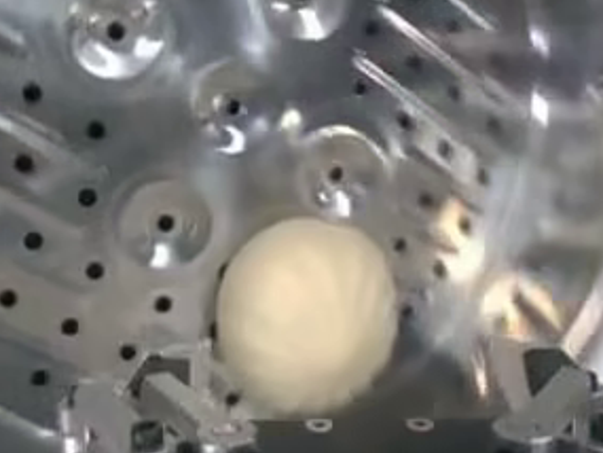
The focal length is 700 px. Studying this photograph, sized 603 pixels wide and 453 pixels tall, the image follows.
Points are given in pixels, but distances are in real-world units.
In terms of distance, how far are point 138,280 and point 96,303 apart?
18 millimetres

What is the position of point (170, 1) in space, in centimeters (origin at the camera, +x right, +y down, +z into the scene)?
(-4.8, -8.2, 25.2)

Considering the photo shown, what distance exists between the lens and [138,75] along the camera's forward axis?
255mm

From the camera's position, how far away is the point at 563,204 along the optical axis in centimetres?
28.6

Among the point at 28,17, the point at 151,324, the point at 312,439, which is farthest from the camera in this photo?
the point at 151,324

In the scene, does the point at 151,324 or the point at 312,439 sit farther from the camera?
the point at 151,324

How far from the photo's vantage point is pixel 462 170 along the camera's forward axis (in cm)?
30.6

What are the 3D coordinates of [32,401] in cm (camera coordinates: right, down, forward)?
(-9.9, 6.4, 26.2)

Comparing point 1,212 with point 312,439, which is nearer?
point 312,439

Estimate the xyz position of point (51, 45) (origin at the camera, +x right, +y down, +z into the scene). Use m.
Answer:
(-0.087, -0.063, 0.242)

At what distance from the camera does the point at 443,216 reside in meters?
0.31

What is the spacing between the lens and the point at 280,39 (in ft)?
0.89

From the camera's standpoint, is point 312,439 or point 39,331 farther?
point 39,331

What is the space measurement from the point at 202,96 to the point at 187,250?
60 millimetres

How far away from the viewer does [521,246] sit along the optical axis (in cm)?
30.1

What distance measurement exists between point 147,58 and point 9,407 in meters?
0.14

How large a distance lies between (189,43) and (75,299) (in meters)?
0.10

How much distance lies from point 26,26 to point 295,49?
9.8 cm

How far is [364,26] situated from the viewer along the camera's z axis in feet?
0.92

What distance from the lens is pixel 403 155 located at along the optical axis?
11.69 inches

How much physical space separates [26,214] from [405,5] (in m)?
0.17

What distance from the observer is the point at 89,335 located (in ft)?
0.87

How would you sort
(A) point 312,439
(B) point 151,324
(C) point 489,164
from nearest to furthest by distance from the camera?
1. (A) point 312,439
2. (B) point 151,324
3. (C) point 489,164
